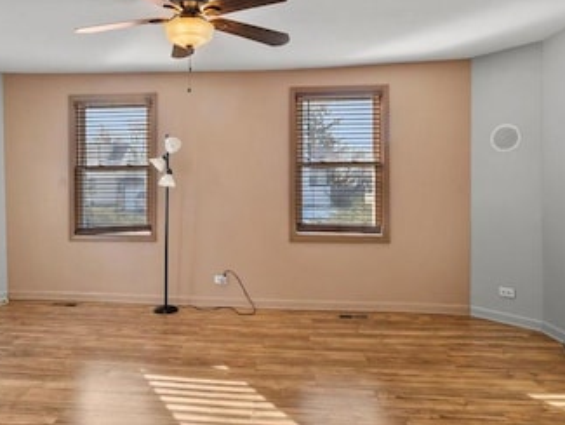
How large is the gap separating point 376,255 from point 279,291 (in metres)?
1.09

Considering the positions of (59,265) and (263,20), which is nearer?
(263,20)

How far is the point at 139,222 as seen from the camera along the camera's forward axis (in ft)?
16.3

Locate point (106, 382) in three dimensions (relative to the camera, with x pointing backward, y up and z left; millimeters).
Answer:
(-3008, -1136, 1199)

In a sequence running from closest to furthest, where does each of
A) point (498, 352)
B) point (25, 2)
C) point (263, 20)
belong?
1. point (25, 2)
2. point (263, 20)
3. point (498, 352)

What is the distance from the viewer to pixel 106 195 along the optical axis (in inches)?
194

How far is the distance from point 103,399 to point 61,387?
365 mm

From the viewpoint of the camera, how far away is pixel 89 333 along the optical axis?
396 cm

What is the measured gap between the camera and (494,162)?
4.69 metres

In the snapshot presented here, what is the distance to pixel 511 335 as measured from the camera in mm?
4364

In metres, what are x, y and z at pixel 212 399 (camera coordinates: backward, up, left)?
(-2.86, -1.15, 0.45)

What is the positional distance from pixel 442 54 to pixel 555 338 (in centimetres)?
270

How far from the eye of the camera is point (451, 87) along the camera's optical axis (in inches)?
189

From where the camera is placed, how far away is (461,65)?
4.79 meters

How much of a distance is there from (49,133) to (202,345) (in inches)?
115

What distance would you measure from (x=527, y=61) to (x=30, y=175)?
5118 mm

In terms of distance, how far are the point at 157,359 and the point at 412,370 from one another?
6.15ft

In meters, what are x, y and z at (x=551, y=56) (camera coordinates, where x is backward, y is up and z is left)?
(-4.18, 1.35, -2.26)

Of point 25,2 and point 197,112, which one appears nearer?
point 25,2

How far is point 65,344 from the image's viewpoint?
12.0ft

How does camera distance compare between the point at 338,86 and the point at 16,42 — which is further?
the point at 338,86

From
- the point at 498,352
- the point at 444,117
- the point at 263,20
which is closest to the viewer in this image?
the point at 263,20

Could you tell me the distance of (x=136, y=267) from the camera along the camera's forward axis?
4938 mm
